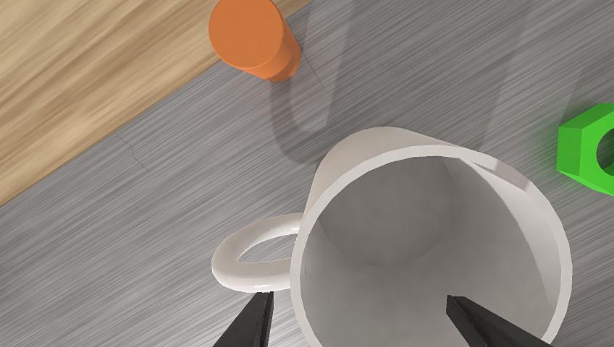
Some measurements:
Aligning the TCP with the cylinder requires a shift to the left.
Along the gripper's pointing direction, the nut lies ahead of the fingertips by 0.079 meters.
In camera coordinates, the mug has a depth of 0.220 meters.
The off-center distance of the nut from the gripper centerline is 0.114 meters right.
